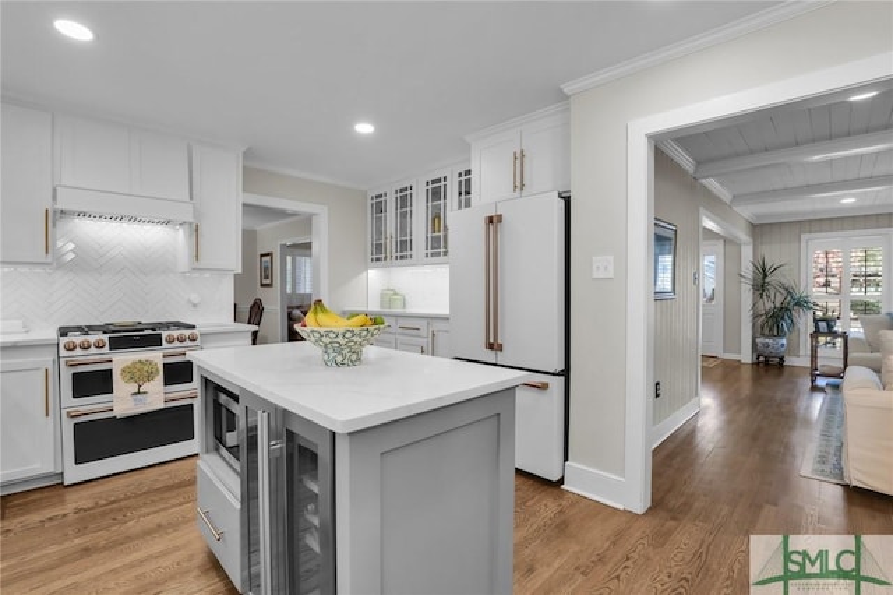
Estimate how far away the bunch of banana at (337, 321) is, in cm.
155.9
